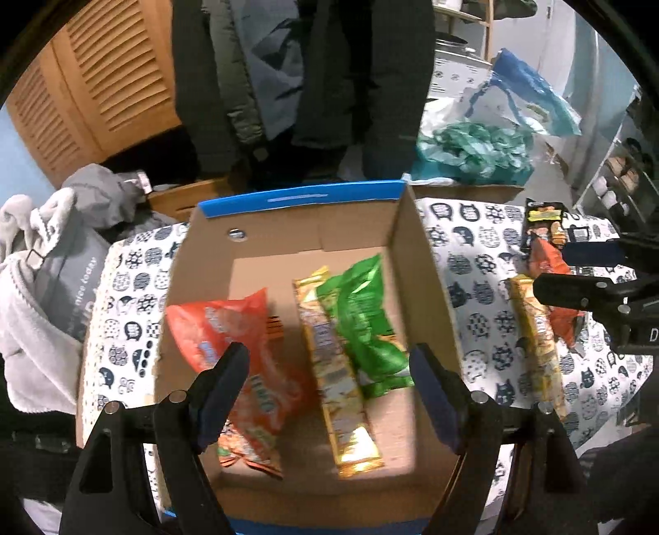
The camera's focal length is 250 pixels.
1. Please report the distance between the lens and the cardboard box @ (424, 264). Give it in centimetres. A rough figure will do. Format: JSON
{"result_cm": 21}
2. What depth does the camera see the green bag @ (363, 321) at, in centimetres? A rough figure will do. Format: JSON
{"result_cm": 21}
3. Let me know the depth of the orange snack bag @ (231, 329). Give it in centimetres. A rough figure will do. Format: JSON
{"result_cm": 18}
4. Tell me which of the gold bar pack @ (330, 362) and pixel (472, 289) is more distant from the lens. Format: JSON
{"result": "pixel (472, 289)"}
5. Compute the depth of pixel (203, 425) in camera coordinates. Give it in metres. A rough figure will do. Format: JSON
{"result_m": 0.06}
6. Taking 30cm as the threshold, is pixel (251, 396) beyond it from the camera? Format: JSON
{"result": false}
